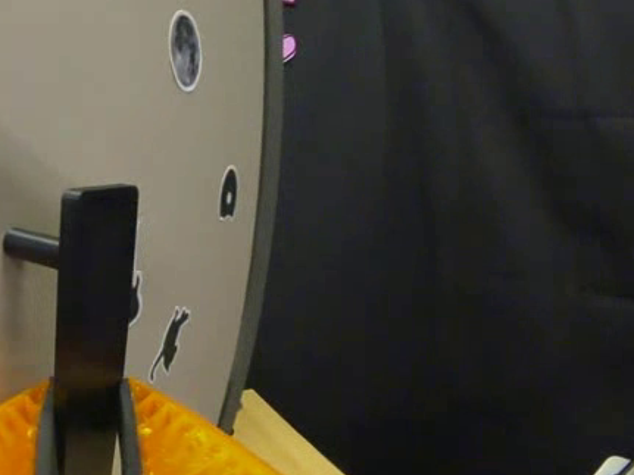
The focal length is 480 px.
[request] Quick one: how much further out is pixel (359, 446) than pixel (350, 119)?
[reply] Roughly 0.6 feet.
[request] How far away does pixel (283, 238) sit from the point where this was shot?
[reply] Roughly 3.7 feet.
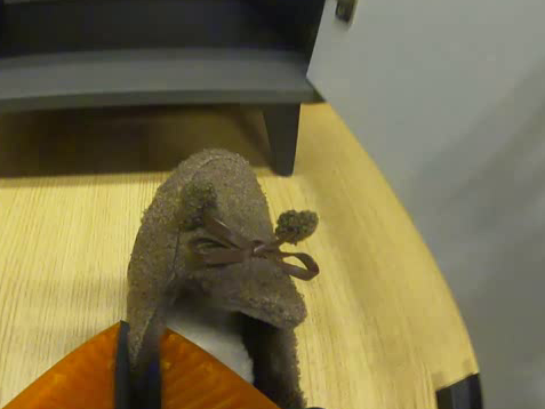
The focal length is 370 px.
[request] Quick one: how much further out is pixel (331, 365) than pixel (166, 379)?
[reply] Roughly 0.6 feet.
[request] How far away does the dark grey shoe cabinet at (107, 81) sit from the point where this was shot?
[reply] Roughly 0.9 feet.
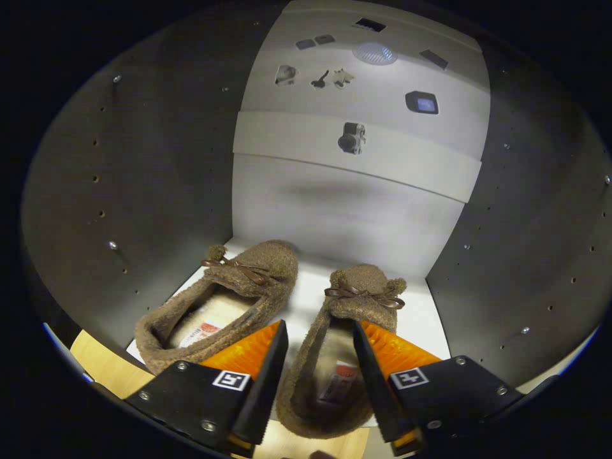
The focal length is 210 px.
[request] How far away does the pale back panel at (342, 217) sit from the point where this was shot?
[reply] Roughly 1.0 feet.
